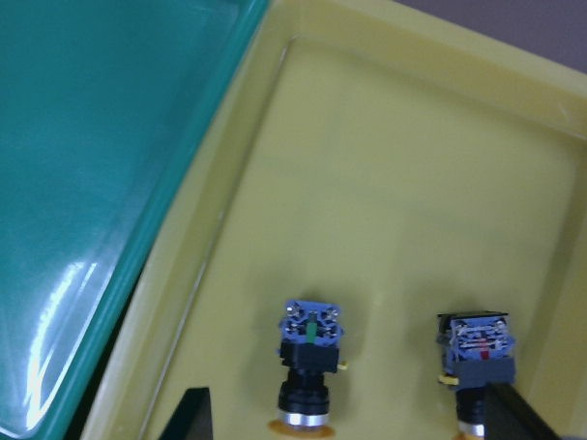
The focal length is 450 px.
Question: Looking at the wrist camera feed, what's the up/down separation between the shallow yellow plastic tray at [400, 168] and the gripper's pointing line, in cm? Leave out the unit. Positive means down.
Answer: -8.3

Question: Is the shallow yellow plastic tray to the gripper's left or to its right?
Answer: right

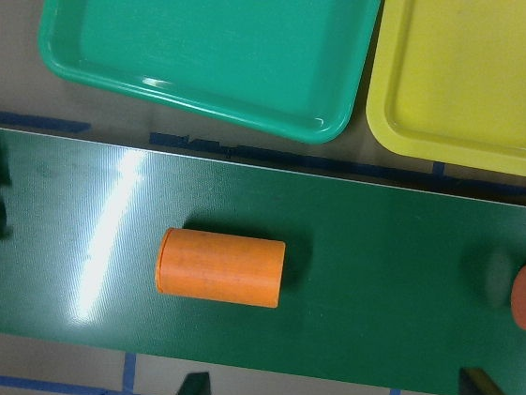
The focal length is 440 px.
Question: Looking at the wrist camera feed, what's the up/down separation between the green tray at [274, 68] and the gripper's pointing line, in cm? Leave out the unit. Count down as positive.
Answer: -16.4

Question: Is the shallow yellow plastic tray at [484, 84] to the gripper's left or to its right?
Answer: right

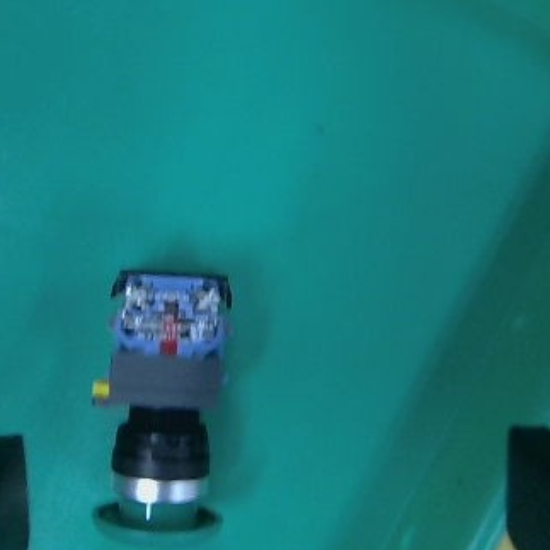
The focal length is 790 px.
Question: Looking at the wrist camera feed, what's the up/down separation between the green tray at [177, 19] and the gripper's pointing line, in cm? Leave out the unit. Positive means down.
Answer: -9.4

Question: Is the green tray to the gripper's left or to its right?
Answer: left

